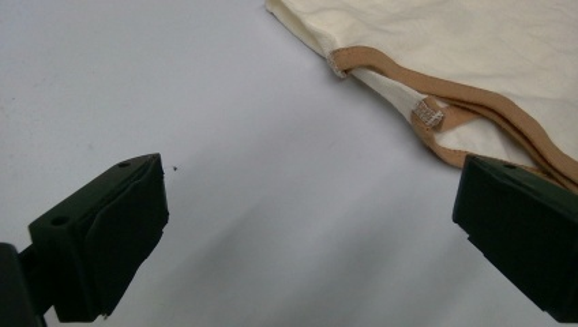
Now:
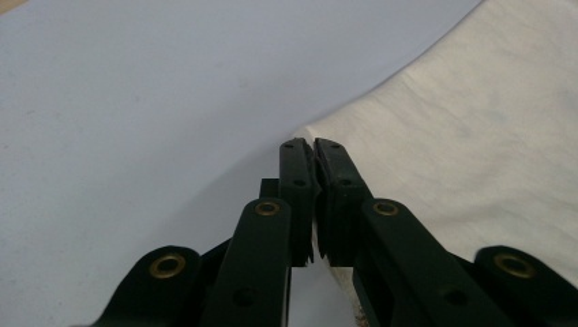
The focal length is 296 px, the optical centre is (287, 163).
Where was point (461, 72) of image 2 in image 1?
out of view
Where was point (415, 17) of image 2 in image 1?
out of view
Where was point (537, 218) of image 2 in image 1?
[482, 58]
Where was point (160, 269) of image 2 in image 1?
on the gripper
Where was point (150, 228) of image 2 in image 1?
[109, 49]
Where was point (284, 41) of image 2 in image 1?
out of view
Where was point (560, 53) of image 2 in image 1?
out of view
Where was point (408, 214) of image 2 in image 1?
on the gripper
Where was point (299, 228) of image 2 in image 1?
on the gripper
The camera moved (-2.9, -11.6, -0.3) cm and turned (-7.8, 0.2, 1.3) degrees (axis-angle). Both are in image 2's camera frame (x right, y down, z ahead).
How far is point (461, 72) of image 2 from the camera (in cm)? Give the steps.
Same point in image 1: out of view, so can't triangulate
Estimated depth ≈ 19.4 cm
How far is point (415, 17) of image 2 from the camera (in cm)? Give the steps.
Same point in image 1: out of view, so can't triangulate
Estimated depth ≈ 20.9 cm
